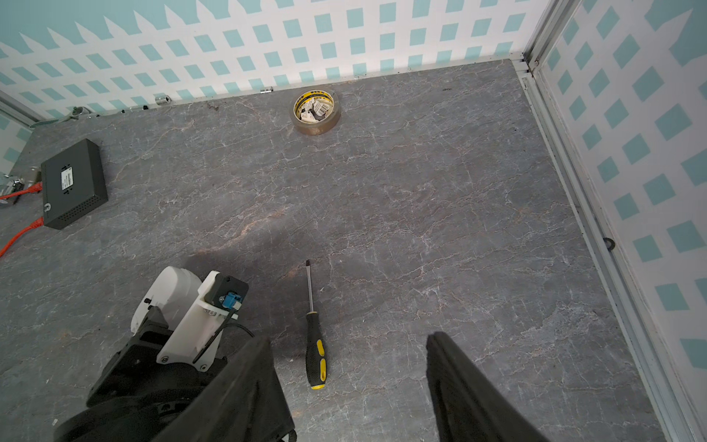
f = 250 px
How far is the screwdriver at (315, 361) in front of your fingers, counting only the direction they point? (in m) 0.139 m
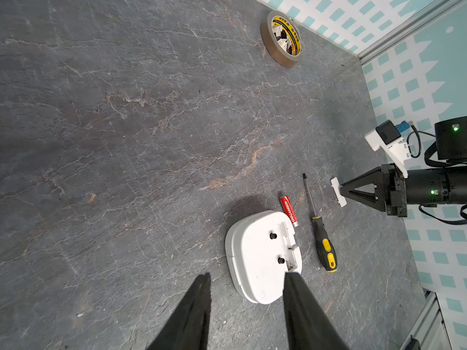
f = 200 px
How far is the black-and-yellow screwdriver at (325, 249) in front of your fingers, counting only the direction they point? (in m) 0.178 m
